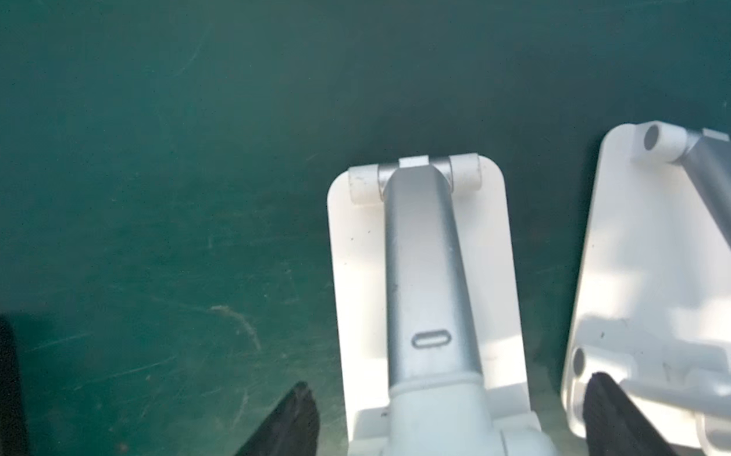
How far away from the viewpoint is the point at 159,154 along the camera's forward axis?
6.39 inches

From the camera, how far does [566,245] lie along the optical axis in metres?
0.148

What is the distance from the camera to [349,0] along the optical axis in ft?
0.505

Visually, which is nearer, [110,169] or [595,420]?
[595,420]

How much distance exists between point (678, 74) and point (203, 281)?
8.14 inches

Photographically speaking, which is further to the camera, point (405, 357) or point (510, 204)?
point (510, 204)

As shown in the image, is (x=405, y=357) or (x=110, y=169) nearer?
(x=405, y=357)

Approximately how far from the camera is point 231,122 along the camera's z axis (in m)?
0.160

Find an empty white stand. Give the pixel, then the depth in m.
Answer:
(423, 278), 0.092 m

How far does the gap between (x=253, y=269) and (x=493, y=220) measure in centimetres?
9.2

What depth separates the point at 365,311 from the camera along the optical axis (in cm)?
14.3

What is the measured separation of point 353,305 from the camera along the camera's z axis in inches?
5.64

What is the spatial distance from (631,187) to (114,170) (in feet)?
0.650

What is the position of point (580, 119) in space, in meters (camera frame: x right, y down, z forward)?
(0.089, -0.042, 0.145)

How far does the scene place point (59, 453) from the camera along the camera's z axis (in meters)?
0.167

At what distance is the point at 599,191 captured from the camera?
139 mm

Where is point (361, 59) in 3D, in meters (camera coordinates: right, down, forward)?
(-0.001, -0.063, 0.154)

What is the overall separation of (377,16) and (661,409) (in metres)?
0.178
